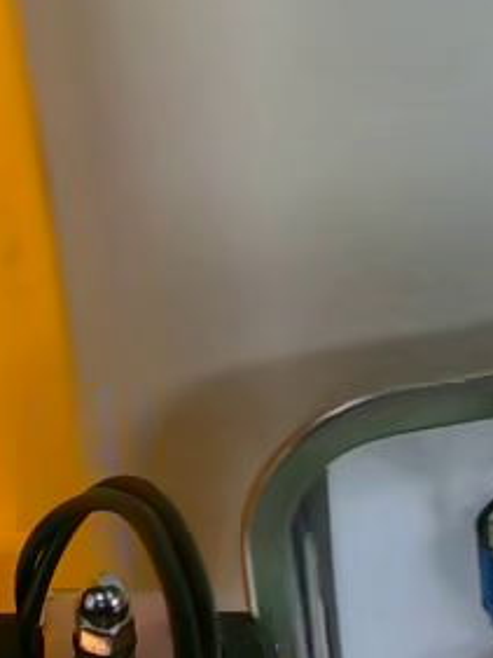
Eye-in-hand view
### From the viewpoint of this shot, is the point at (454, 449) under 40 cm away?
yes

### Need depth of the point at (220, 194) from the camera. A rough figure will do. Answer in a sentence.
The depth of the point at (220, 194) is 22 cm.

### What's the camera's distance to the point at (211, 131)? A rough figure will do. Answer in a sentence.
In camera coordinates, the point at (211, 131) has a depth of 21 cm.

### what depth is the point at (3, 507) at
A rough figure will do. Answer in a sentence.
The distance from the camera to the point at (3, 507) is 24 cm.

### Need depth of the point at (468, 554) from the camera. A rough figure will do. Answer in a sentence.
Seen from the camera, the point at (468, 554) lies at a depth of 28 cm.

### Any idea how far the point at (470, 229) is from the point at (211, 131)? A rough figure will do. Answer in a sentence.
The direct distance between the point at (470, 229) and the point at (211, 131) works out to 7 cm.

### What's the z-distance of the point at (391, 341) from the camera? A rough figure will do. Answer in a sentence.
The distance from the camera to the point at (391, 341) is 24 cm.

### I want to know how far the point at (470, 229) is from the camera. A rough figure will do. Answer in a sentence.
Looking through the camera, the point at (470, 229) is about 24 cm away.

